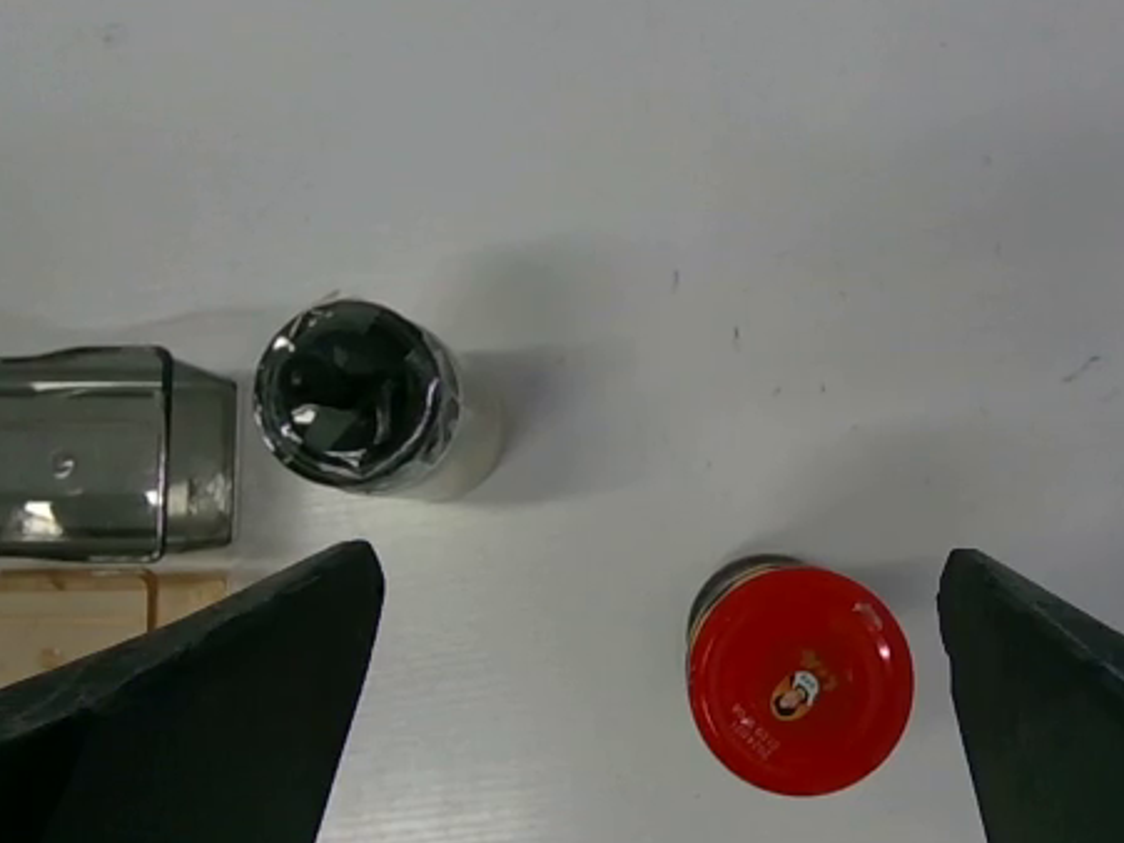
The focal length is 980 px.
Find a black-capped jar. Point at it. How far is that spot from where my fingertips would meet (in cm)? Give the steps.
Where the fingertips would meet: pixel (655, 568), depth ≈ 14.9 cm
Black-capped jar: pixel (357, 395), depth ≈ 31.0 cm
Forward = object depth - fingertip depth = 31.0 - 14.9 = 16.1 cm
Right of the fingertips ≈ -10.0 cm
Down from the fingertips ≈ -3.5 cm
Total distance = sqrt(forward^2 + right^2 + down^2) = sqrt(16.1^2 + (-10.0)^2 + (-3.5)^2) = 19.3 cm
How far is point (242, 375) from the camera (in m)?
0.425
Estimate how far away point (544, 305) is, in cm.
42.7
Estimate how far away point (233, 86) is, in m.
0.434
